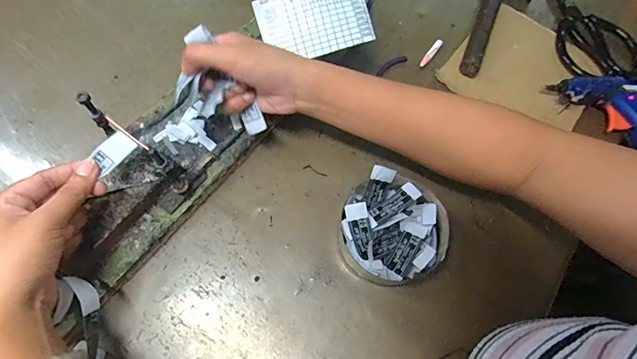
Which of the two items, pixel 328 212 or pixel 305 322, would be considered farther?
pixel 328 212

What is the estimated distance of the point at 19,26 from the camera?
447mm

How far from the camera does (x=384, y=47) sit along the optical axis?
464 millimetres

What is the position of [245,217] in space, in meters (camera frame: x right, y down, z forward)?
(-0.072, 0.038, 0.375)

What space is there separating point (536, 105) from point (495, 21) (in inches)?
4.71

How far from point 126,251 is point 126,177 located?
0.066 m

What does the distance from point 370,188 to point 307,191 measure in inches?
2.69

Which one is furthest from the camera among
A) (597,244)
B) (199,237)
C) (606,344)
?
(199,237)

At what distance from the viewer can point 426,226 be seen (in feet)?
1.140

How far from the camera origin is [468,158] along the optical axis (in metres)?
0.320

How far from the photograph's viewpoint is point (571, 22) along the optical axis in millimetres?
486

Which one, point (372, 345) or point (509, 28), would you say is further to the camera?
point (509, 28)

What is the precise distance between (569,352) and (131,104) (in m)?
0.443

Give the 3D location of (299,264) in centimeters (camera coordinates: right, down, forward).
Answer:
(-1.8, 8.1, 36.0)

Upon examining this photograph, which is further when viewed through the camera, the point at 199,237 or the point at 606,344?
the point at 199,237

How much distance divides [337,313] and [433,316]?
0.294 ft

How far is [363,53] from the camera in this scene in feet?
1.487

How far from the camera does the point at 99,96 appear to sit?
0.417m

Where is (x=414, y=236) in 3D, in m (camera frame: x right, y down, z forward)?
(0.088, 0.052, 0.346)

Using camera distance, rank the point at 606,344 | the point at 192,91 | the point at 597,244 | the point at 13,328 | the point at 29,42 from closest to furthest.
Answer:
the point at 606,344 → the point at 13,328 → the point at 597,244 → the point at 192,91 → the point at 29,42

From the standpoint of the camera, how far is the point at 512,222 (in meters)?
0.389

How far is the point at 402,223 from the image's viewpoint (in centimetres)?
35.5

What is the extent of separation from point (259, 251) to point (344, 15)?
235 millimetres
